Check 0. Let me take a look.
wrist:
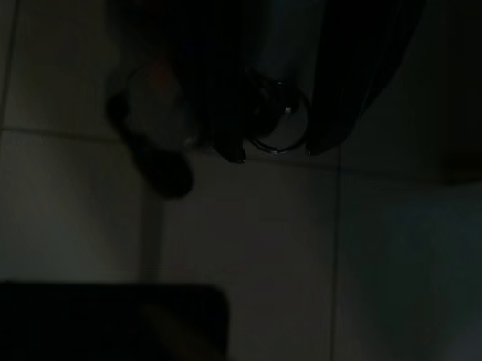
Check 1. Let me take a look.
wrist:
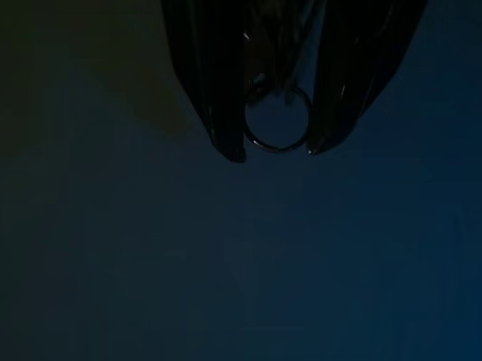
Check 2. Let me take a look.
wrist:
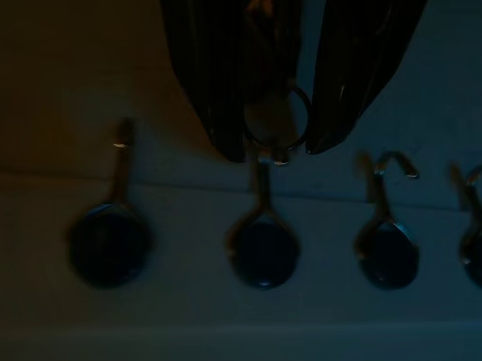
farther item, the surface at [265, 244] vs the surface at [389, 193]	The surface at [389, 193].
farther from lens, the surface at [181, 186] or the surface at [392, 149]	The surface at [392, 149].
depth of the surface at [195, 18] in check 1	0.067 m.
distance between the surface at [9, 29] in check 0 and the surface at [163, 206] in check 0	0.357 m.
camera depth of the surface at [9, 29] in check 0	0.563 m.
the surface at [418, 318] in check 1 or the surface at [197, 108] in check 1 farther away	The surface at [418, 318] in check 1.
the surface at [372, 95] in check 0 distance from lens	0.081 m.
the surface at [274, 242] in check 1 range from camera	0.144 m.
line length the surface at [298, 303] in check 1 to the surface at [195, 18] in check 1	0.115 m.
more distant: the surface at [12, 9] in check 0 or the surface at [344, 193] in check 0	The surface at [344, 193] in check 0.
